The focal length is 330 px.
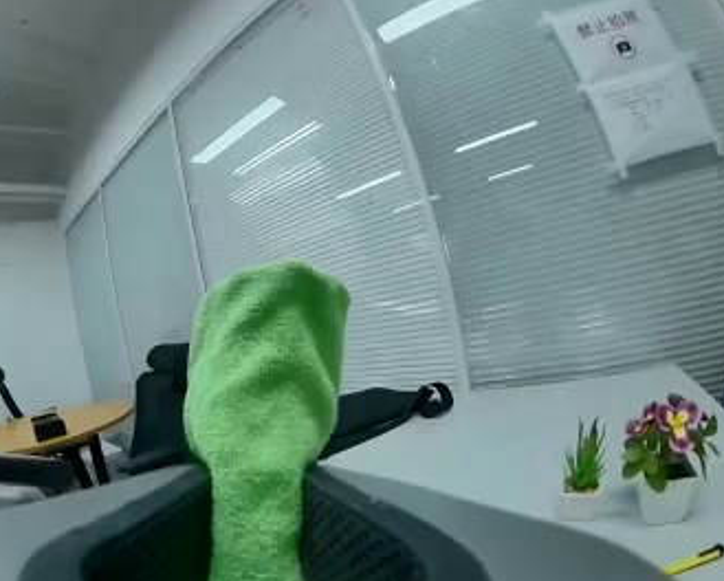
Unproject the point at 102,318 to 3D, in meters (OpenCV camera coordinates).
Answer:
(-2.101, 0.217, 2.161)

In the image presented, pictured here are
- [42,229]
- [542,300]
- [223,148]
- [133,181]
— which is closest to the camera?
[542,300]

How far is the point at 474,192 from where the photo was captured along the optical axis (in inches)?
38.14

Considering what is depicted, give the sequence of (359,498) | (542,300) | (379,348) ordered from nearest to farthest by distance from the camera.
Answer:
(359,498) < (542,300) < (379,348)

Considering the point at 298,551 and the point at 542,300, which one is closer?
the point at 298,551

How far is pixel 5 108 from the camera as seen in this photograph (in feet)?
5.706

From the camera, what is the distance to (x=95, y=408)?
1481 mm

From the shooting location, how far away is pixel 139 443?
116.2 centimetres

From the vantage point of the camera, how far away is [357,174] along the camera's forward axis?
1106 millimetres

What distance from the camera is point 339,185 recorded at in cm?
113.7

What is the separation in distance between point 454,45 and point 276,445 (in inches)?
47.17

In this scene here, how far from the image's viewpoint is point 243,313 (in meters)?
0.105

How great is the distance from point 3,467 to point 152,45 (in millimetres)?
2426

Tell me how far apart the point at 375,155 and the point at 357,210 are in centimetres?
18.8

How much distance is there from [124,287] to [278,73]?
173.9cm

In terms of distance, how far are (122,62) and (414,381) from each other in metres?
2.747

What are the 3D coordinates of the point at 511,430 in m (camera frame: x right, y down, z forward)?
(0.327, 0.285, 0.682)

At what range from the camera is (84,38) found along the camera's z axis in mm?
1707

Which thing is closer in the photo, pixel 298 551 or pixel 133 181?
pixel 298 551

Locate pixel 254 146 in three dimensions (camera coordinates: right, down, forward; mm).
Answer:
(-424, -614, 1284)

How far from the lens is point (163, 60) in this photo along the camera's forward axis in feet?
4.902

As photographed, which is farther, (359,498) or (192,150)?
(192,150)

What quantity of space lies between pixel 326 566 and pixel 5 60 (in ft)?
11.951
